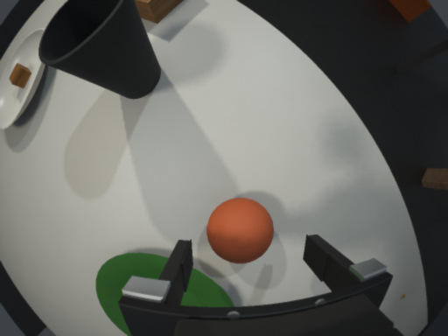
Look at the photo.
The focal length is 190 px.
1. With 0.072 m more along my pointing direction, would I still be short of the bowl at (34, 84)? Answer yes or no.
No
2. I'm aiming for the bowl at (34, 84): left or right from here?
Left
